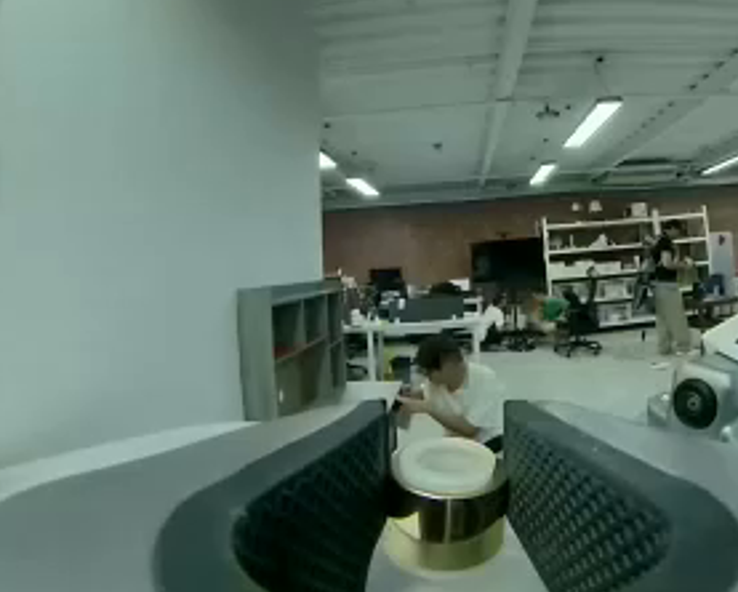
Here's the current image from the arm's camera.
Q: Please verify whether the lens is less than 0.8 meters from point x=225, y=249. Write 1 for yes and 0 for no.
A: 0
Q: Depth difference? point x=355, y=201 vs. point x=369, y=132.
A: 1.02 meters
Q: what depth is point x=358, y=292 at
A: 5.43 meters
